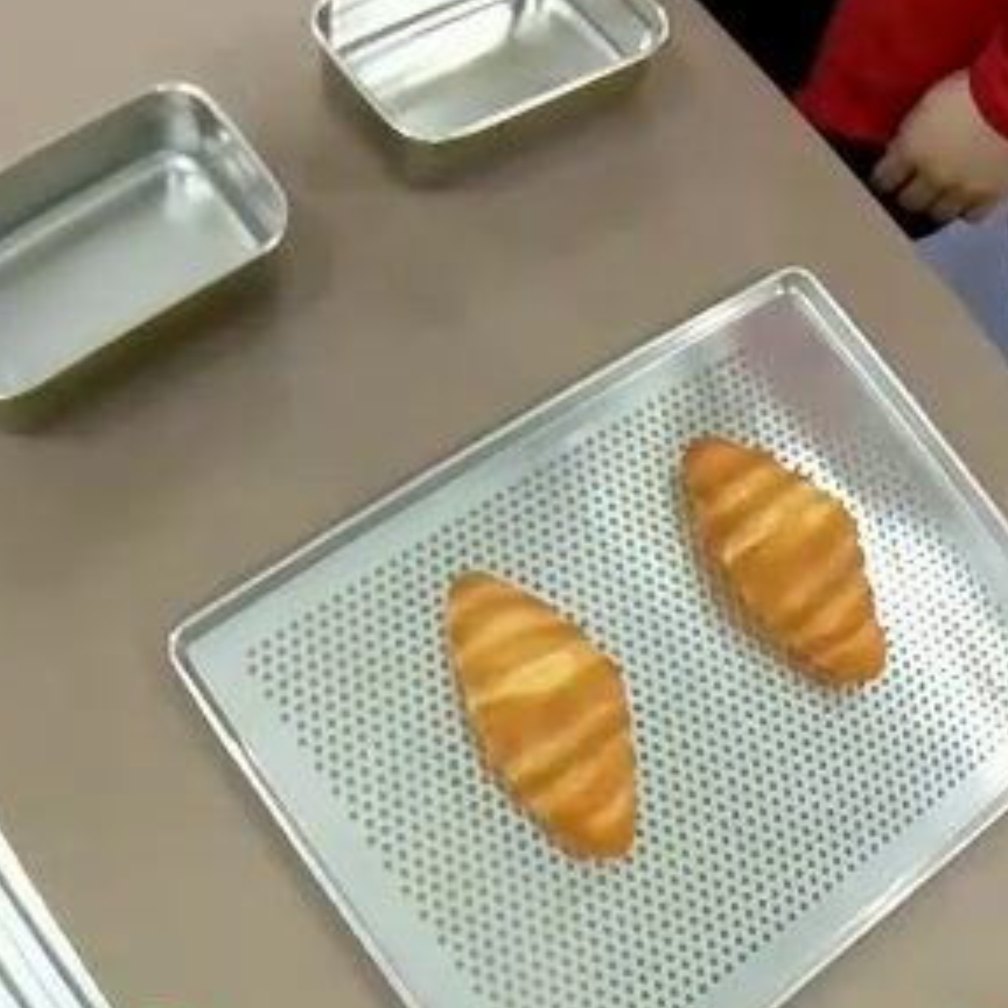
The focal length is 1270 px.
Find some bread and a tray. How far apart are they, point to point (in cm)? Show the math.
Bread: pixel (540, 712), depth: about 55.4 cm
Tray: pixel (859, 813), depth: about 62.1 cm
Difference in the image plane: about 16.6 cm
Depth difference = 62.1 - 55.4 = 6.7 cm
Straight-line distance = sqrt(difference in the image plane^2 + depth difference^2) = sqrt(16.6^2 + 6.7^2) = 17.9 cm
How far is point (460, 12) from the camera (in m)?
0.694
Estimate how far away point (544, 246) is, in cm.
66.9
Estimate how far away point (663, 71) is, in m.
0.717
